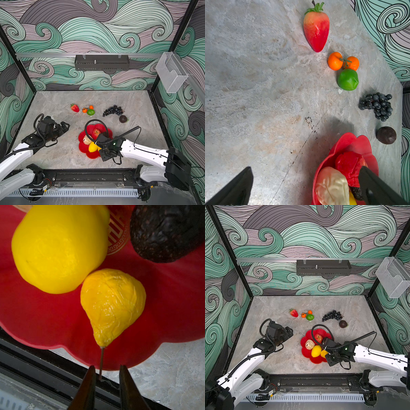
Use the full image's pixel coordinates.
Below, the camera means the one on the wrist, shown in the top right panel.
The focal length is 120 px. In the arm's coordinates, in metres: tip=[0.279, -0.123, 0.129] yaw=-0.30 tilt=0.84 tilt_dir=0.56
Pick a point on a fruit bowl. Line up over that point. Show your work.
Fruit bowl: pixel (349, 140)
Spot straight below the gripper: (260, 146)
Gap right in the picture: about 0.195 m
Gap up in the picture: about -0.004 m
Picture right, in the arm's axes = (cos(yaw), sin(yaw)) = (cos(-0.30), sin(-0.30)) = (0.955, -0.296)
Picture up, in the arm's axes = (-sin(yaw), cos(yaw)) = (0.296, 0.955)
Move = gap right * picture right + gap up * picture up = 0.195 * (0.955, -0.296) + (-0.004) * (0.296, 0.955) = (0.185, -0.062) m
Goal = tip + move = (0.279, -0.123) + (0.185, -0.062) = (0.464, -0.185) m
Length of the move = sqrt(0.185^2 + (-0.062)^2) = 0.195 m
Lined up already (within 0.02 m)? 0.195 >= 0.02, so no
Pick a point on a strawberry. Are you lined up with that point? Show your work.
Strawberry: pixel (316, 30)
Spot straight below the gripper: (260, 146)
Gap right in the picture: about 0.090 m
Gap up in the picture: about 0.215 m
Picture right, in the arm's axes = (cos(yaw), sin(yaw)) = (cos(-0.30), sin(-0.30)) = (0.955, -0.296)
Picture up, in the arm's axes = (-sin(yaw), cos(yaw)) = (0.296, 0.955)
Move = gap right * picture right + gap up * picture up = 0.090 * (0.955, -0.296) + 0.215 * (0.296, 0.955) = (0.150, 0.179) m
Goal = tip + move = (0.279, -0.123) + (0.150, 0.179) = (0.429, 0.056) m
Length of the move = sqrt(0.150^2 + 0.179^2) = 0.234 m
Lined up (within 0.02 m)? 0.234 >= 0.02, so no
